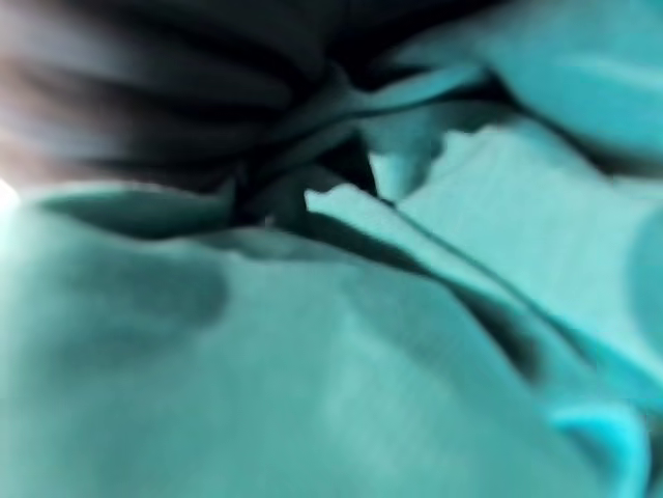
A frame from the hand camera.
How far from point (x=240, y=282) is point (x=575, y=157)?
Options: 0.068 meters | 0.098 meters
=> 0.068 meters
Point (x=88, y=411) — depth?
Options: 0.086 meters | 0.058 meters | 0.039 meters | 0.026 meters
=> 0.039 meters
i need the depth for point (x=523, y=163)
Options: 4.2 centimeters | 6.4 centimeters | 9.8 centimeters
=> 6.4 centimeters
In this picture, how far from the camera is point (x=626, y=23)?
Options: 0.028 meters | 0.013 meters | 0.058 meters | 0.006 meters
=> 0.058 meters
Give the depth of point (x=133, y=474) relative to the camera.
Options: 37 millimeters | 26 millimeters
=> 37 millimeters
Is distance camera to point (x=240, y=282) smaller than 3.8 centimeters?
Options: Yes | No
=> No
